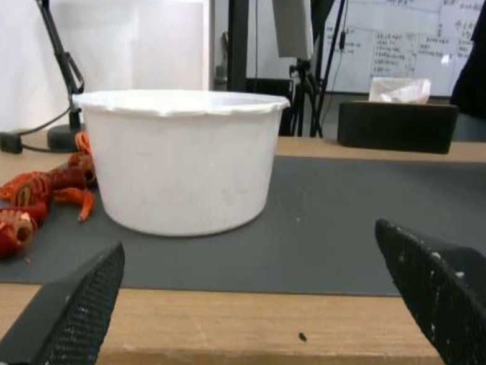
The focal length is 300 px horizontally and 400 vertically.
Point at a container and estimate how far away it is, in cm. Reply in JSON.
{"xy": [184, 157], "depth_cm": 24.4}
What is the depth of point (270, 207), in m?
0.35
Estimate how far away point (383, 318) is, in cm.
19.2
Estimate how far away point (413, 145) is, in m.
0.66
